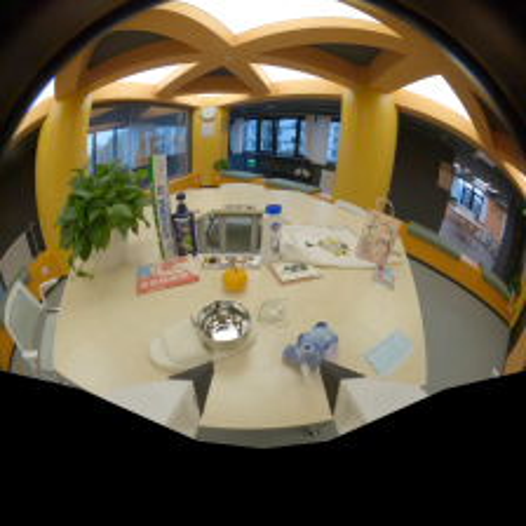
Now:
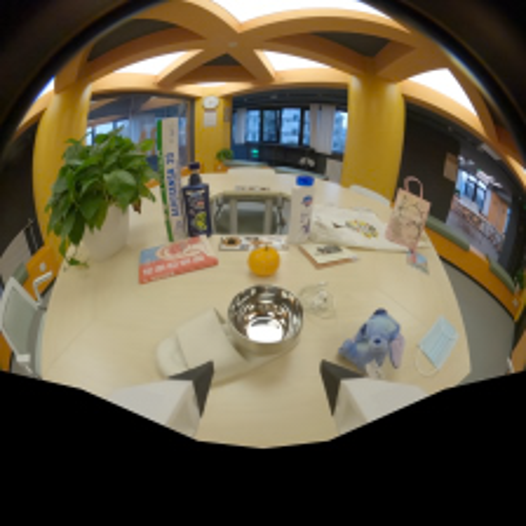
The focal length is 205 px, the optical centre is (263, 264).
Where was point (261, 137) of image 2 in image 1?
[258, 147]
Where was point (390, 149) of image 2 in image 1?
[382, 160]
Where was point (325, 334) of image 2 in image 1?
[276, 340]
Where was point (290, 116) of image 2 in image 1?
[287, 125]
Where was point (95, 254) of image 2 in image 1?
[99, 267]
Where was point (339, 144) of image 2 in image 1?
[335, 154]
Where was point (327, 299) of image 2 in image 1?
[283, 311]
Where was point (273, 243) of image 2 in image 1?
[247, 261]
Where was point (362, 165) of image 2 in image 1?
[353, 177]
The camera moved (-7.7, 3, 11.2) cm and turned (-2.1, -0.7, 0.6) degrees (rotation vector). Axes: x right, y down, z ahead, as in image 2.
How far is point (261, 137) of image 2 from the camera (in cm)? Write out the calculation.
Match in image 1: (258, 147)
Lens distortion: too large to triangulate
Depth by eye ≈ 525.9 cm
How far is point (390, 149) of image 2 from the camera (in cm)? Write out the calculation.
Match in image 1: (382, 160)
Lens distortion: too large to triangulate
Depth by eye ≈ 203.8 cm
